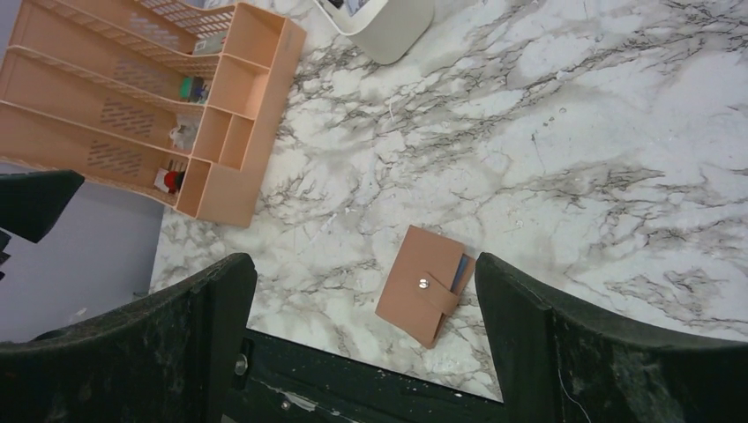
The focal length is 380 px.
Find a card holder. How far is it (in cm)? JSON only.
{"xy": [432, 266], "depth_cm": 38.6}
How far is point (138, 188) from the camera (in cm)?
69.8
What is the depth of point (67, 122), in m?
0.611
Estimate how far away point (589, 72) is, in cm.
34.9
